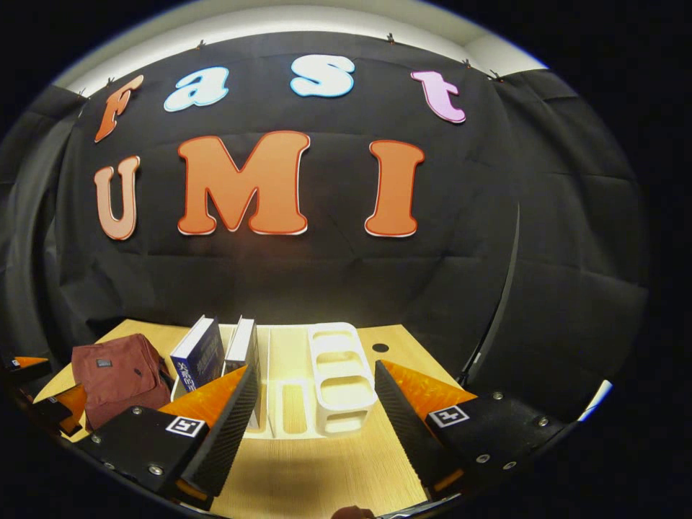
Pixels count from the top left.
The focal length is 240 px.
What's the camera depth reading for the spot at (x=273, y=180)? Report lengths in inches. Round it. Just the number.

20

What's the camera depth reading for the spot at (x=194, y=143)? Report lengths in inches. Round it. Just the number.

17

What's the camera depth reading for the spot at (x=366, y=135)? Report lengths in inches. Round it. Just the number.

21

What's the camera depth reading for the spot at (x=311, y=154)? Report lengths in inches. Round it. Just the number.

21

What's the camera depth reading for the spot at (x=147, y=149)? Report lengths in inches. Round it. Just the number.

15

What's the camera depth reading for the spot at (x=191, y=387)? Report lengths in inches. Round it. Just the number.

9

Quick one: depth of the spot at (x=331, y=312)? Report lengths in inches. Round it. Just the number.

28

